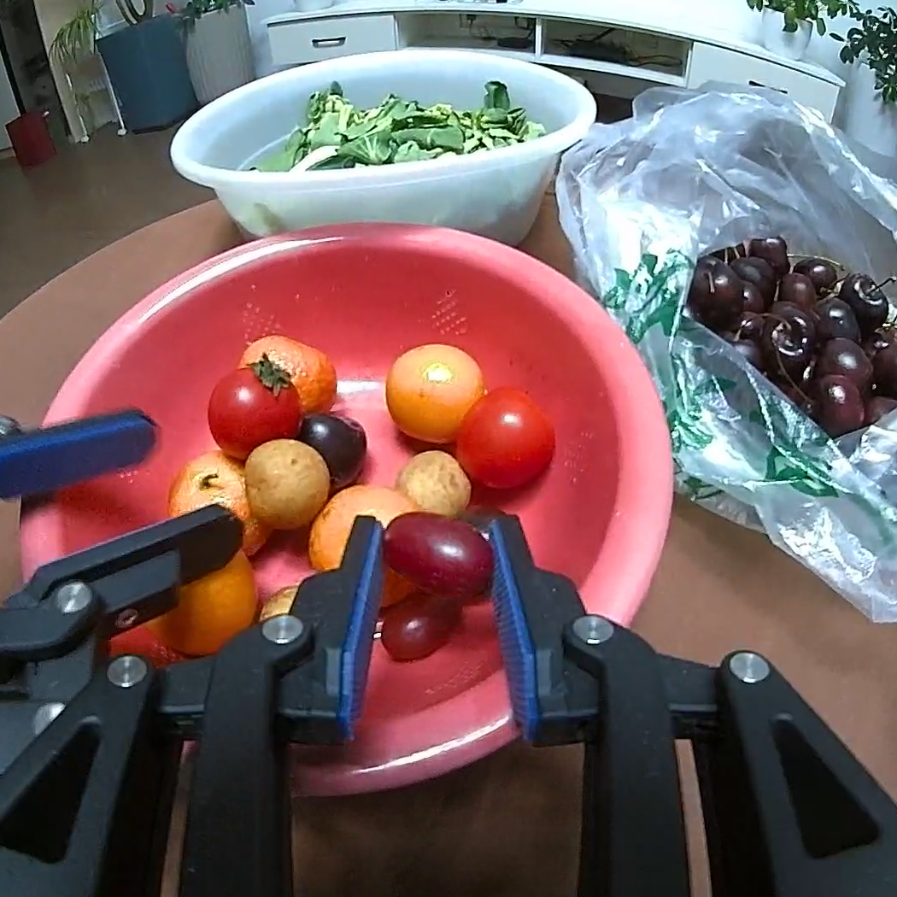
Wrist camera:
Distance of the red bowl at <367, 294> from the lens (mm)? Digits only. 211
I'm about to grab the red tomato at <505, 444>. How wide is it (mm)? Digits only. 31
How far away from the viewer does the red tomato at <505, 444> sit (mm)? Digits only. 163
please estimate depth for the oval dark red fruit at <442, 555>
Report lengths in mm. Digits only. 111
